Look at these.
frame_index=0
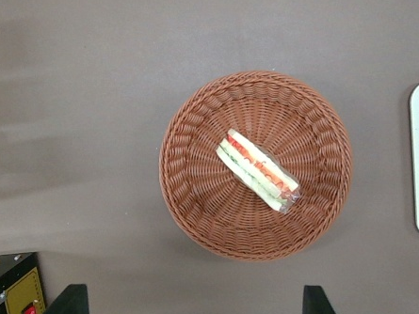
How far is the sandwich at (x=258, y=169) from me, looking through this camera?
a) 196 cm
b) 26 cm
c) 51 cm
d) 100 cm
c) 51 cm
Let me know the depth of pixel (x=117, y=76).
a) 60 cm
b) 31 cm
a) 60 cm
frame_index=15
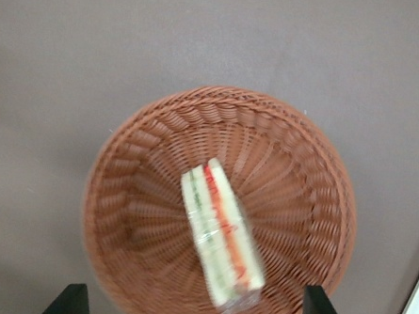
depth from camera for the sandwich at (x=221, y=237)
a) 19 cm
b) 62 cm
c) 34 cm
c) 34 cm
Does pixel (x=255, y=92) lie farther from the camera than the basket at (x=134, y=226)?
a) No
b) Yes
a) No
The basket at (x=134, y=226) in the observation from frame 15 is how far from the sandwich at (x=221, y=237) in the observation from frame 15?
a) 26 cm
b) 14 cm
b) 14 cm
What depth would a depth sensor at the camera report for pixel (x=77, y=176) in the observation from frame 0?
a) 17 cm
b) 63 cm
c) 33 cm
b) 63 cm
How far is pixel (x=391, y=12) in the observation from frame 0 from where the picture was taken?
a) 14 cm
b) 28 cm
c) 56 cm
c) 56 cm
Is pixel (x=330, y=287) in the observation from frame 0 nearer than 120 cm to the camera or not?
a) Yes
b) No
a) Yes
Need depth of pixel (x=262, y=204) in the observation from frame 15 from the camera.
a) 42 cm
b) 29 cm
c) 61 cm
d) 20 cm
a) 42 cm
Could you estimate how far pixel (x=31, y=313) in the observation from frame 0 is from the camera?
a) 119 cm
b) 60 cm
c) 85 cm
b) 60 cm
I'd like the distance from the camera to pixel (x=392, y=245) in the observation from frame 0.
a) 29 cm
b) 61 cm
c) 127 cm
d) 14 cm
b) 61 cm
